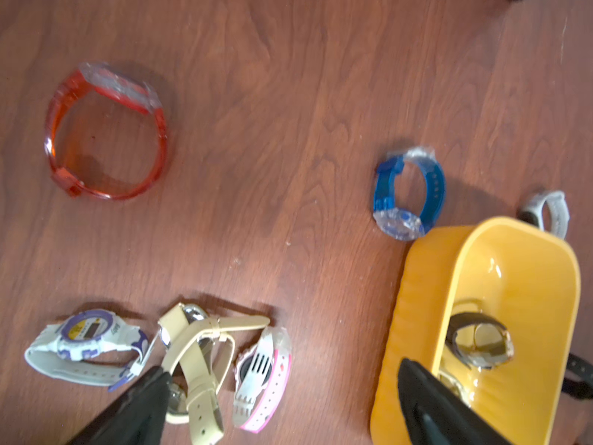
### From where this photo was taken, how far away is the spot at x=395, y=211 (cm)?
~21.4 centimetres.

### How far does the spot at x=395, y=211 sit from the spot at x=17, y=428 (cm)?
~30.6 centimetres.

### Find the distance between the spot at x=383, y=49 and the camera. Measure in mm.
~236 millimetres.

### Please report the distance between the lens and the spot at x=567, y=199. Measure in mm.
~339 millimetres.

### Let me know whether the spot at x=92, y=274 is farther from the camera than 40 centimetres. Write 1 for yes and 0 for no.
0

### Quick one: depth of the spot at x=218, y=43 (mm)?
~188 millimetres.

